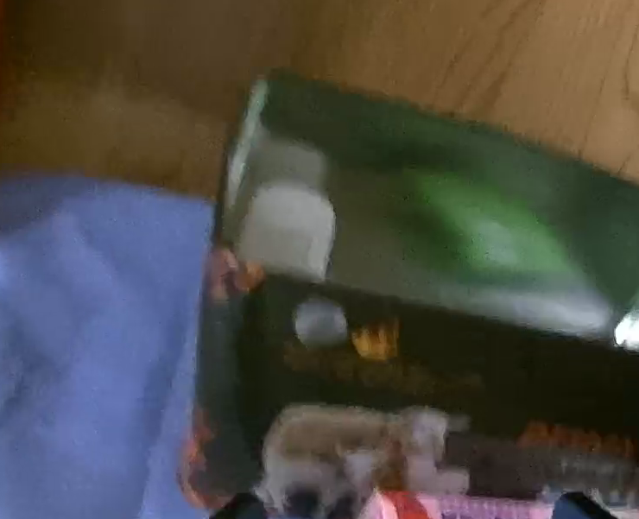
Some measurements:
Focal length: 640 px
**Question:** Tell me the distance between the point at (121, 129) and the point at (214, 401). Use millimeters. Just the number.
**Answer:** 194

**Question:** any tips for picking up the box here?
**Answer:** Grip it gently by its sides so the shiny upper part doesn't get crushed.

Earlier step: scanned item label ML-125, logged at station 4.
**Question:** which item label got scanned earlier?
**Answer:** The scanned label was ML-125.

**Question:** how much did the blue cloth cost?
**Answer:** Can't tell its price from a photo.

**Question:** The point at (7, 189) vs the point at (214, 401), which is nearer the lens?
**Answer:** point at (214, 401)

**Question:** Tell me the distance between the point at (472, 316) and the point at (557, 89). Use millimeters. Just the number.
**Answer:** 208

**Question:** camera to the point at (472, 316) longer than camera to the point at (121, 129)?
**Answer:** No.

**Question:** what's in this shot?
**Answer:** A blurry close view of a dark printed box with a shiny, see-through-looking upper part, lying on a wood-grain surface next to a blue cloth, with something pink and dark gripper-like tips at the bottom edge.

